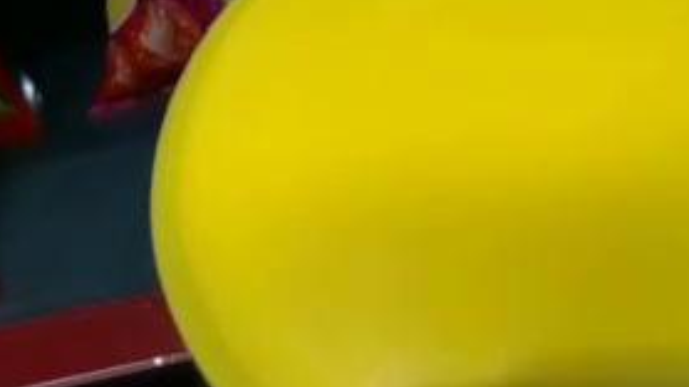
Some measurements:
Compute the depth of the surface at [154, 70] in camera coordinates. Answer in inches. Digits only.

21.9

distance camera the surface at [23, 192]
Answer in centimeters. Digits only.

52.3

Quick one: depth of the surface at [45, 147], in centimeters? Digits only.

56.2

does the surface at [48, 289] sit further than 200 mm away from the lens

Yes.

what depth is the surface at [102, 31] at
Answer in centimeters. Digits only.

63.9

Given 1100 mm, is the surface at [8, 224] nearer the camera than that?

Yes.

